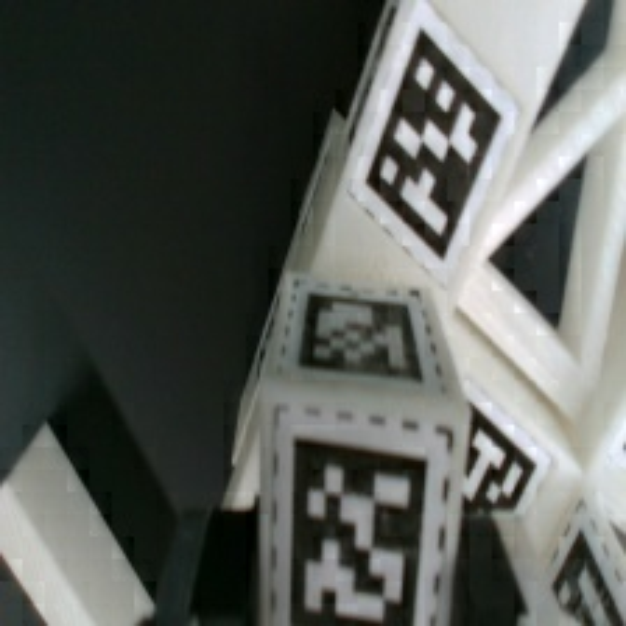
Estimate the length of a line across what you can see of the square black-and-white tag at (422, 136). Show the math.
True span ≈ 2.7 cm
Edge pixels: (364, 115), (495, 164)
Span in pixels = √((495 − 364)² + (164 − 115)²) = 140 px
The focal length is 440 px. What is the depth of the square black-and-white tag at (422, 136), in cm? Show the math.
Distance = focal length × true span / span in pixels = 440 × 2.7 / 140 = 8.5 cm
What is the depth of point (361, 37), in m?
0.181
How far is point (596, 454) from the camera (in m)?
0.100
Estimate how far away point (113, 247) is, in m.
0.205
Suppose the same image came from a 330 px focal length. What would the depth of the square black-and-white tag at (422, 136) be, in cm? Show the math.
Distance = focal length × true span / span in pixels = 330 × 2.7 / 140 = 6.4 cm
